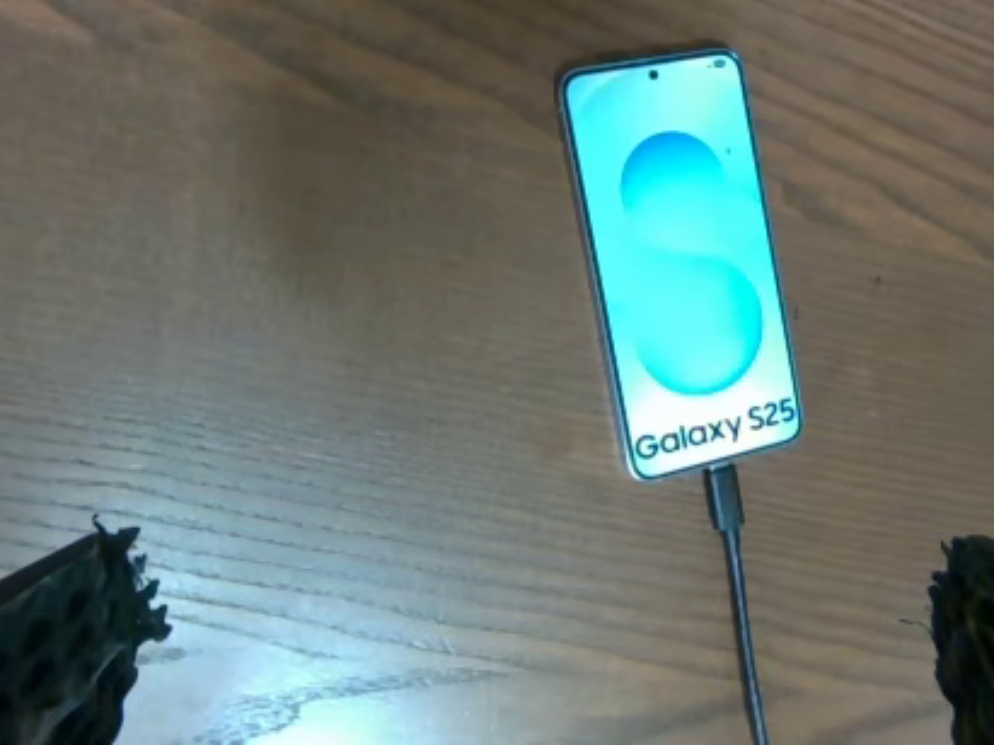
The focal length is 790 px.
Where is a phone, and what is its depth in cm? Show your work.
Location: (651, 107)
Edge pixels: (645, 56), (717, 463)
Size in pixels = √((717 − 645)² + (463 − 56)²) = 413 px
Real size ≈ 14.6 cm
Distance from the camera = focal length × real size / size in pixels = 790 × 14.6 / 413 = 27.9 cm
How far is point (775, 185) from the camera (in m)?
0.295
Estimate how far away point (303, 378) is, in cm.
25.4
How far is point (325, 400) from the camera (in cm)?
25.6
